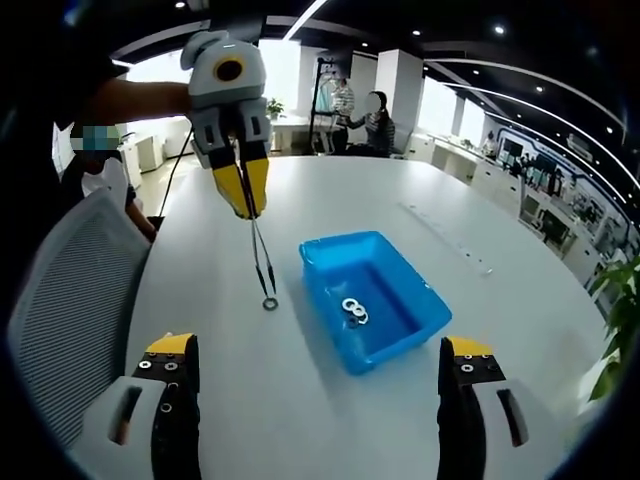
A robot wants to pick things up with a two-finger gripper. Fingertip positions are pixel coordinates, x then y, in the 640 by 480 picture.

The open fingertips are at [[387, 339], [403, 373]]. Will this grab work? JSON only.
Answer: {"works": true}

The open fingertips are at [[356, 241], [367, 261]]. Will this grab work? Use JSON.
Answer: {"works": true}

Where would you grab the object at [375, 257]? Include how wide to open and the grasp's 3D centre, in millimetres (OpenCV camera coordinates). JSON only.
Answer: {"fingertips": [[300, 295], [330, 287]], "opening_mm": 39, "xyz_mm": [-6, 54, 241]}

